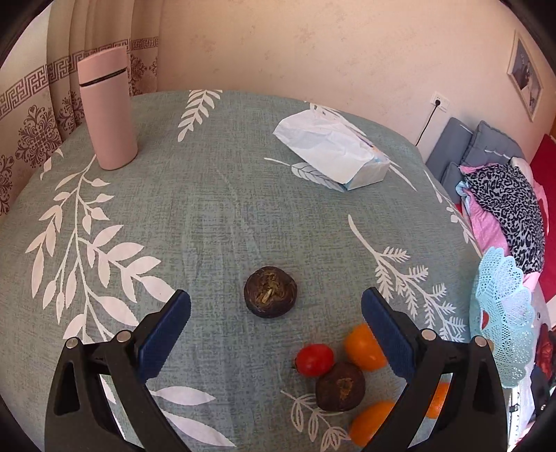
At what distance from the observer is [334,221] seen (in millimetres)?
232

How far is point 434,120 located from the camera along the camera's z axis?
96.3 cm

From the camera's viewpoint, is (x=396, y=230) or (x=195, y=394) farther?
(x=396, y=230)

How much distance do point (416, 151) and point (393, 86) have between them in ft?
2.42

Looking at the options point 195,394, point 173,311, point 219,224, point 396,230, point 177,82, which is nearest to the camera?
point 173,311

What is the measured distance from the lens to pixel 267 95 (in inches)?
14.37

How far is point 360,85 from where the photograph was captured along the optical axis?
82.4cm

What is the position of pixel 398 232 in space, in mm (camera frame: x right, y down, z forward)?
(160, 3, 247)

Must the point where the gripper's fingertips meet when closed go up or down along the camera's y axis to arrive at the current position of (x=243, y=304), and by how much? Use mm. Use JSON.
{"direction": "down", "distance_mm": 25}

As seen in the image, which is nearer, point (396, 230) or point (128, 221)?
point (128, 221)

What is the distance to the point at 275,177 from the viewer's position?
256 mm

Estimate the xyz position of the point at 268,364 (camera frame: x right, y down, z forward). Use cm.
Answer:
(-0.5, 10.0, 13.6)

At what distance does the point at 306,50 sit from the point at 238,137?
2.547 feet

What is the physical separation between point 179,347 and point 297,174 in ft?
0.76

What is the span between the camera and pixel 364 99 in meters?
0.88

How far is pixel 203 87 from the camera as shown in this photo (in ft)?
2.51

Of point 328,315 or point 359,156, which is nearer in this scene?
point 328,315

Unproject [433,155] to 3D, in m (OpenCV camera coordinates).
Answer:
(1.112, -0.520, 1.141)

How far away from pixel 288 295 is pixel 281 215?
0.304ft

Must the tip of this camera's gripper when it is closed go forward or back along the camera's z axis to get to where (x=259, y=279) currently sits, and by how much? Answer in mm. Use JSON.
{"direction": "forward", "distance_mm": 25}

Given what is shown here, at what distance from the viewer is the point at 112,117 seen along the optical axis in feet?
0.56

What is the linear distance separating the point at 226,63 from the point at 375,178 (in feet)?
2.74

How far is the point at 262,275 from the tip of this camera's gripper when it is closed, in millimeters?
29

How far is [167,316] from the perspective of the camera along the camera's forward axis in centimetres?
8.0

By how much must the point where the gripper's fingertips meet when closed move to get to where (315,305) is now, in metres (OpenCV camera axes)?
(0.034, 0.030, 0.042)

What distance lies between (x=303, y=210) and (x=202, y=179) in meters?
0.12

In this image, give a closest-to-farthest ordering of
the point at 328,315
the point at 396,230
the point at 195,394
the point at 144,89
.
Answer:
the point at 195,394
the point at 328,315
the point at 396,230
the point at 144,89
